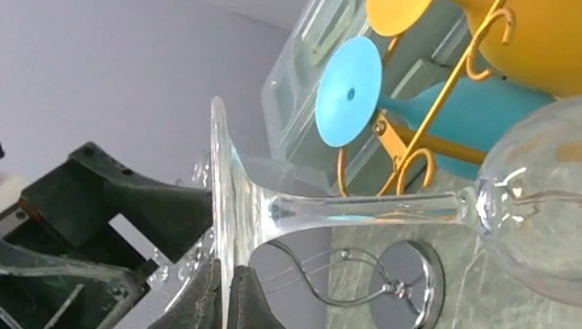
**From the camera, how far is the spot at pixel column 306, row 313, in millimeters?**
about 1008 millimeters

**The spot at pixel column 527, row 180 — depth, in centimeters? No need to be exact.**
about 16 centimeters

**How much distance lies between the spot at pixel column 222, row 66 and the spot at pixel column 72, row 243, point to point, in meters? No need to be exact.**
about 0.77 meters

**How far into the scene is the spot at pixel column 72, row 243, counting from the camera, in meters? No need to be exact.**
about 0.35 meters

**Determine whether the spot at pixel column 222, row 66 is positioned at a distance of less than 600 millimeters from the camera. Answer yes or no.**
no

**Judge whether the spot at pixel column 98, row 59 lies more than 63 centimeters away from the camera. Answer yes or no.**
yes

